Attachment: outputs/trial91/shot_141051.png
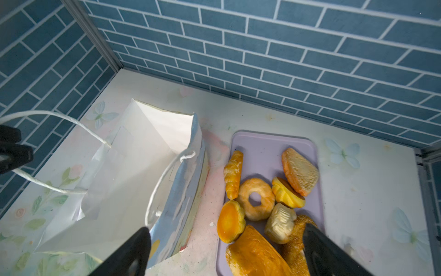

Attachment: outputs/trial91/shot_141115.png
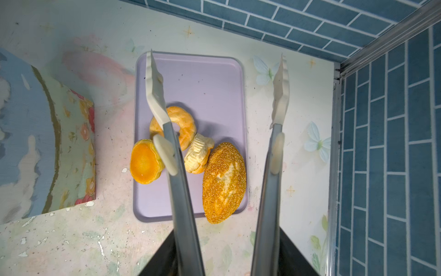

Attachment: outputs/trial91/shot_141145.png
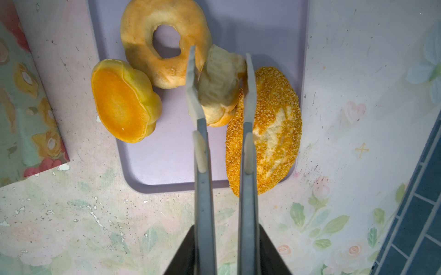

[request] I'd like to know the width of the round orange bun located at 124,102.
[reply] The round orange bun located at 124,102: about 7.2 cm.
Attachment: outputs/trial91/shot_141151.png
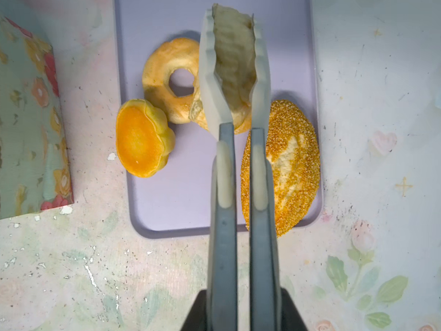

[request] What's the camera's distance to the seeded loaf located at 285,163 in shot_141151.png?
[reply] 28.6 cm or so.
